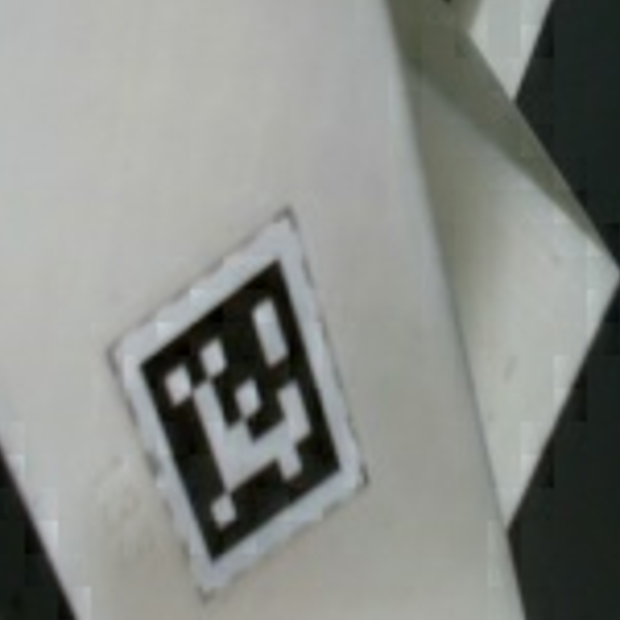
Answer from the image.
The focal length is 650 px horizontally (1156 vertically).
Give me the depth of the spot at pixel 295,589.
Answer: Roughly 3.7in.
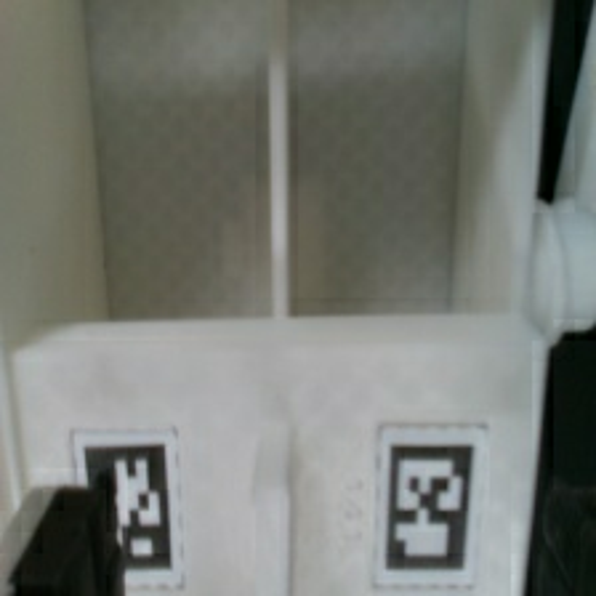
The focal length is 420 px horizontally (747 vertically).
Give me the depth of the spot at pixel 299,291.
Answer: Roughly 6.2in.
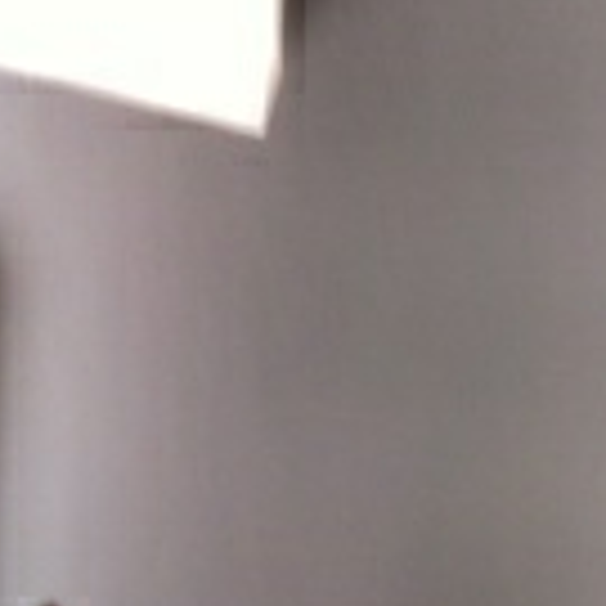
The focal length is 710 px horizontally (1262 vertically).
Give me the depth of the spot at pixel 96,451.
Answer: Roughly 7.6in.
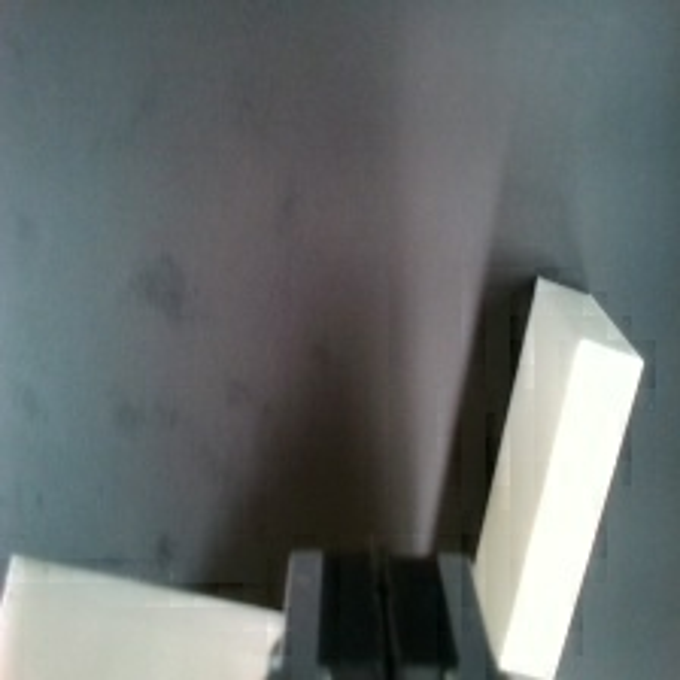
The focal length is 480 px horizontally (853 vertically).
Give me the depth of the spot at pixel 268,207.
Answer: Roughly 6.1in.
